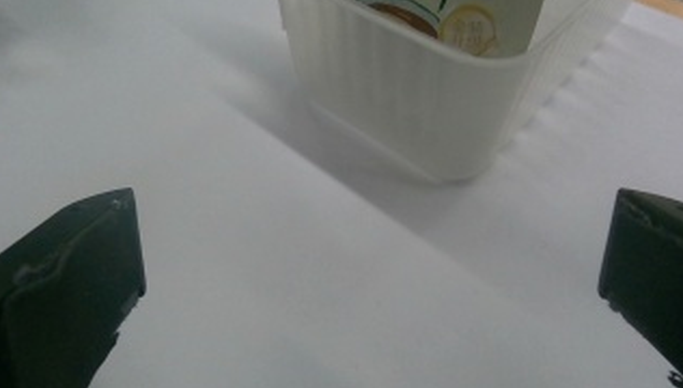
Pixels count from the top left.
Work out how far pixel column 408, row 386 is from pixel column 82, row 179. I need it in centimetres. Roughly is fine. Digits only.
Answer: 21
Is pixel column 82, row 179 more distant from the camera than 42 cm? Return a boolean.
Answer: False
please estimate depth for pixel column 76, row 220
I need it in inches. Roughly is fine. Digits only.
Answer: 3
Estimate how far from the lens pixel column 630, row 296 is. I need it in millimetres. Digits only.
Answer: 83
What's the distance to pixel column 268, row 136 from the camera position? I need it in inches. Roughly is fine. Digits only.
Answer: 11
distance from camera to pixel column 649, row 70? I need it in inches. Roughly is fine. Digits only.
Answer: 12
